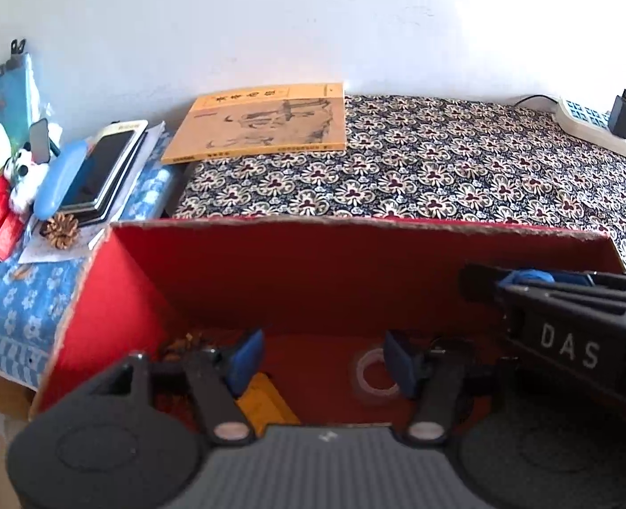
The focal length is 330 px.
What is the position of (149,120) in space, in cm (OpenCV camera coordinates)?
(-30.7, -24.8, 52.6)

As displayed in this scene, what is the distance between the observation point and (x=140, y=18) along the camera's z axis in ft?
1.226

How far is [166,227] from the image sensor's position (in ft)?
0.505

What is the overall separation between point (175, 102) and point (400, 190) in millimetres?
426

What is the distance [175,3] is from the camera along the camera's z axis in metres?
0.363

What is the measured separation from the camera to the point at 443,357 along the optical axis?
0.091 metres

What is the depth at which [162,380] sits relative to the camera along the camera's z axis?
8.6 cm

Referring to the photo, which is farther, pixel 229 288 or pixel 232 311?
pixel 232 311

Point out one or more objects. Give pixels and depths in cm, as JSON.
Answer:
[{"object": "table", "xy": [476, 172], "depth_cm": 34.1}, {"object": "red box", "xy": [276, 278], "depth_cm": 18.2}]

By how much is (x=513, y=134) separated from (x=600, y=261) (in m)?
0.344

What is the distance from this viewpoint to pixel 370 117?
0.432 m

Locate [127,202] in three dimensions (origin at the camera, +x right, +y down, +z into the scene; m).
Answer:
(-0.248, -0.069, 0.388)

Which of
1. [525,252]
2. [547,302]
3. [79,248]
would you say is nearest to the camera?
[547,302]

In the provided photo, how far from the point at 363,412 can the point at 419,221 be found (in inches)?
5.31

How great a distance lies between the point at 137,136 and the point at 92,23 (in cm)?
24.4

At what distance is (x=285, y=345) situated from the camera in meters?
0.235

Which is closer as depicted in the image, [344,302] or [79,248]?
[344,302]

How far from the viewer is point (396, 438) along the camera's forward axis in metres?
0.058
